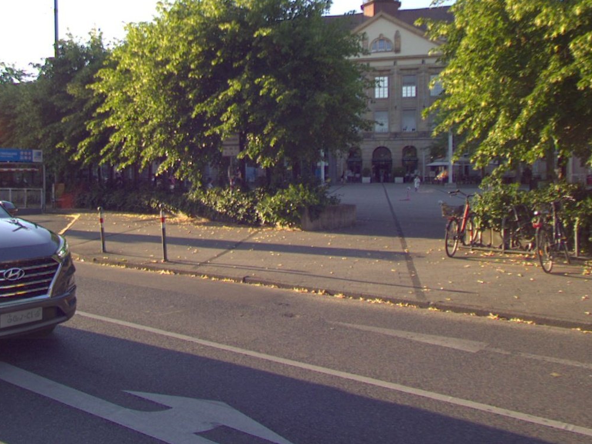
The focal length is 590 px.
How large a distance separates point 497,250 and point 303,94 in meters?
6.96

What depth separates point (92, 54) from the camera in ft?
76.6

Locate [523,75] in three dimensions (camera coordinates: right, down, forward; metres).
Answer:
(4.11, -2.64, 11.43)

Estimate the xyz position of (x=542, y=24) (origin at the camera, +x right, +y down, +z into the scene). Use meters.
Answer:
(4.41, -3.49, 11.27)

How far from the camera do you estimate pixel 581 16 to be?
400 inches

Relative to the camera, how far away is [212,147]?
1846cm

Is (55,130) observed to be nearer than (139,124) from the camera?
No

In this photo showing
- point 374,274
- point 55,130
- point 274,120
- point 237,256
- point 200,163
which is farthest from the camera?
point 55,130

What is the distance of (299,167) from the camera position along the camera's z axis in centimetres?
1763

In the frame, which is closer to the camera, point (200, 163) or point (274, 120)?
point (274, 120)

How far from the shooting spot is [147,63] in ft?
61.7

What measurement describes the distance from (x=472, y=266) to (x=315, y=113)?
6829 millimetres

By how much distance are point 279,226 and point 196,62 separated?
5.48 metres

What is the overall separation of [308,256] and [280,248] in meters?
1.29

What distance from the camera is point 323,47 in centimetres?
1591

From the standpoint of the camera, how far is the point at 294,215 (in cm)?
1586

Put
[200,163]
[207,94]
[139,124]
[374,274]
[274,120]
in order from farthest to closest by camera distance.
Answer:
[139,124] > [200,163] > [207,94] > [274,120] > [374,274]

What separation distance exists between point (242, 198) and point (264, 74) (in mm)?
3669

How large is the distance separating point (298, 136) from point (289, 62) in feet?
6.87

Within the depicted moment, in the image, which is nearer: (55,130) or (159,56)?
(159,56)

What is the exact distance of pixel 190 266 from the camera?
10.6 m

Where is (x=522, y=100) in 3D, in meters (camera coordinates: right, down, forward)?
(4.02, -2.16, 11.27)

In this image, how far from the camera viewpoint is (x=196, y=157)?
763 inches
